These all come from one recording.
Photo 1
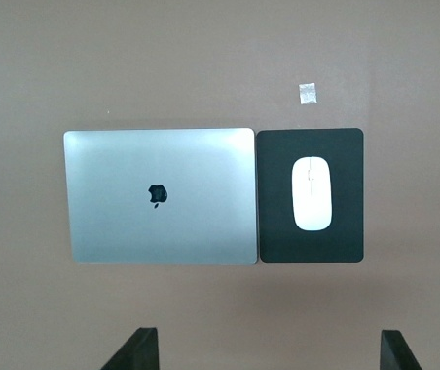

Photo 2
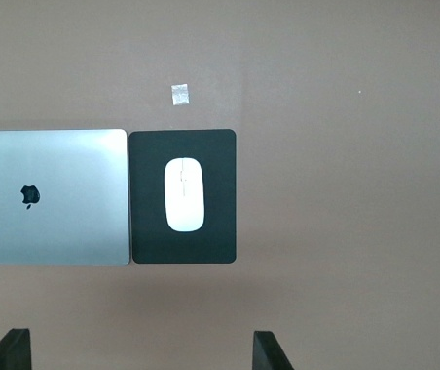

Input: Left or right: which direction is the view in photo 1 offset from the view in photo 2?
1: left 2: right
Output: 1: left
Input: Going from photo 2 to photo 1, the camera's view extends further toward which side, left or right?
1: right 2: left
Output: 2: left
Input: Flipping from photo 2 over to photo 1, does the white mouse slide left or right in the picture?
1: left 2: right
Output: 2: right
